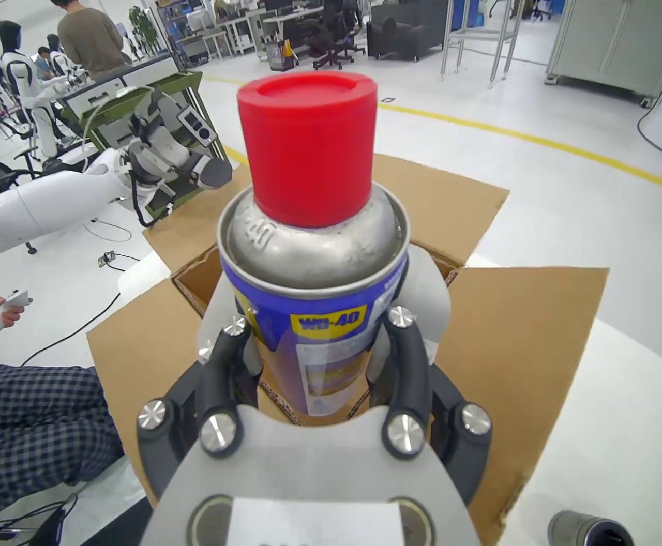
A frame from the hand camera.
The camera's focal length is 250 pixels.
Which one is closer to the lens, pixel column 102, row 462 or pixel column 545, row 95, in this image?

pixel column 102, row 462

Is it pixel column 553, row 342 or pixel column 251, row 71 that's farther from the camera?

pixel column 251, row 71

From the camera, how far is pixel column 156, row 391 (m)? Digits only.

0.24

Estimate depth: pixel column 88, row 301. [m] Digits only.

1.40

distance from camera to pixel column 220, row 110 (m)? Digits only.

3.09

